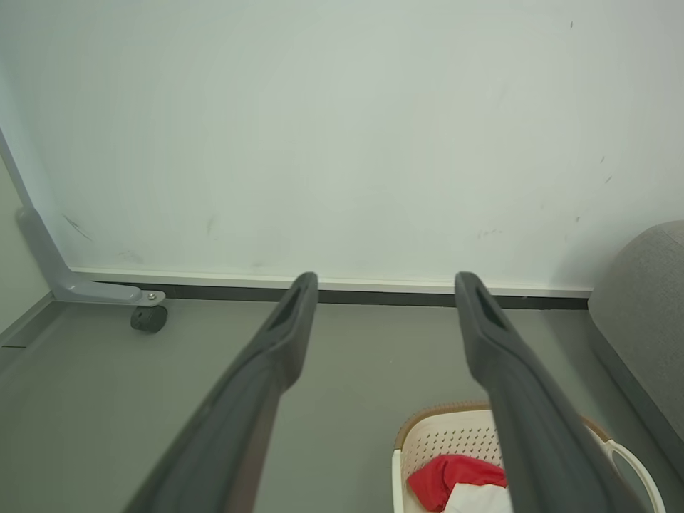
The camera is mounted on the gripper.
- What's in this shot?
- Two dark gripper fingers reach over a grey floor toward a cream basket holding red and white fabric, with a white wall behind, a caster on a grey leg at left and a grey rounded piece of furniture at right.
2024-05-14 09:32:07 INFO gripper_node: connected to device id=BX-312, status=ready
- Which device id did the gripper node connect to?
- The gripper node connected to device BX-312.
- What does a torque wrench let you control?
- How tightly a fastener is turned
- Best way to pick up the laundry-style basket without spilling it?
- Grip the rim or handle, keep level
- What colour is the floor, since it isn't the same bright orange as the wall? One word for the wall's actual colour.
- White
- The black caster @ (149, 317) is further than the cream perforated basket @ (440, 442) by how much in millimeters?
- 231 mm.
